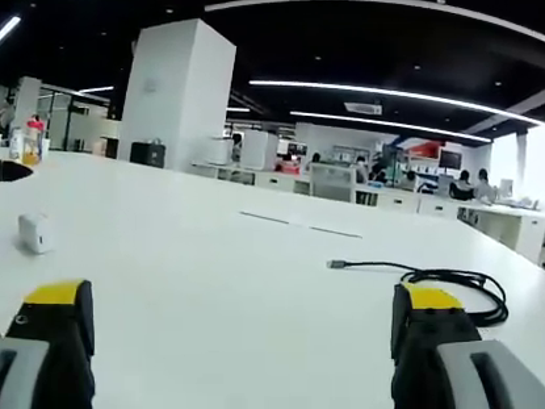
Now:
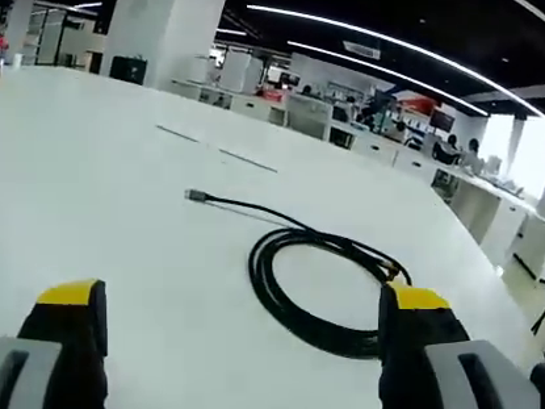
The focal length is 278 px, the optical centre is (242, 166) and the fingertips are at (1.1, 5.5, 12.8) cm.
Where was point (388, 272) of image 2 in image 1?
[479, 283]
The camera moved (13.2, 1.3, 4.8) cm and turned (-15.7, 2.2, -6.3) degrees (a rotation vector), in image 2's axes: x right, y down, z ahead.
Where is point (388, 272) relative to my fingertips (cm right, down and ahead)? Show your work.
Match in image 1: (479, 283)
Lens distortion: too large to triangulate
Depth ≈ 29.9 cm
Right of the camera ≈ 18.5 cm
Down from the camera ≈ 13.5 cm
Offset = (right, down, depth) - fingertips = (18.5, 13.5, 29.9) - (1.1, 5.5, 12.8) = (17.4, 8.0, 17.1) cm
Between the fingers? no
